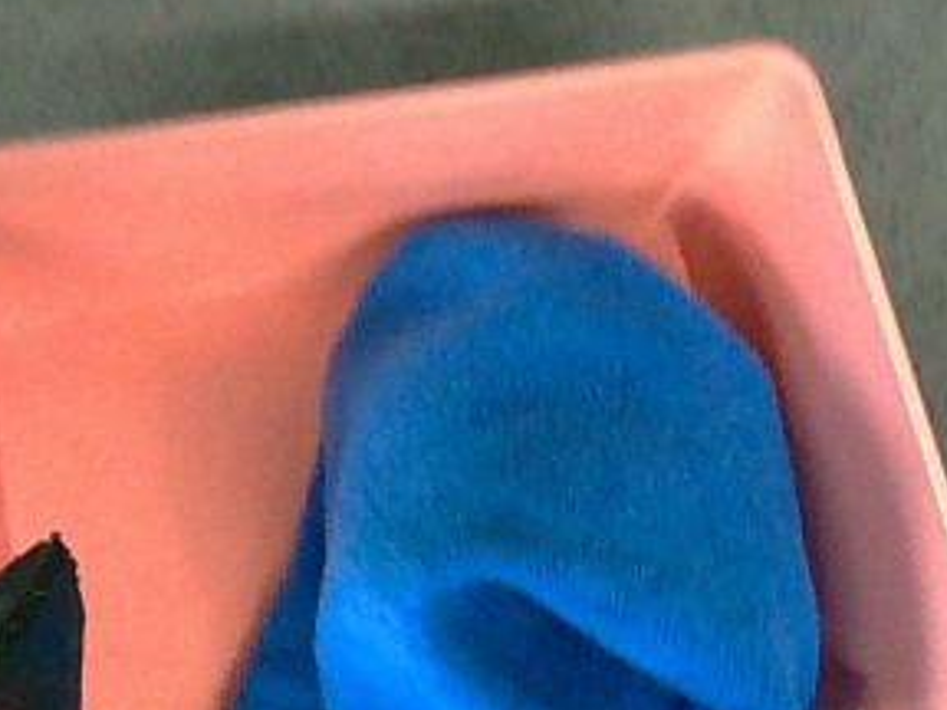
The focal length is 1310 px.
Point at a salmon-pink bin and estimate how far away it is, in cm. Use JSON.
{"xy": [44, 343], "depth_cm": 39.2}
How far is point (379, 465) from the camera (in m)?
0.294
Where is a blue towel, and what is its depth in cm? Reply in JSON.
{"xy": [550, 639], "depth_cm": 29.2}
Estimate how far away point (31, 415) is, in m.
0.387
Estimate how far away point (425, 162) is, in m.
0.351
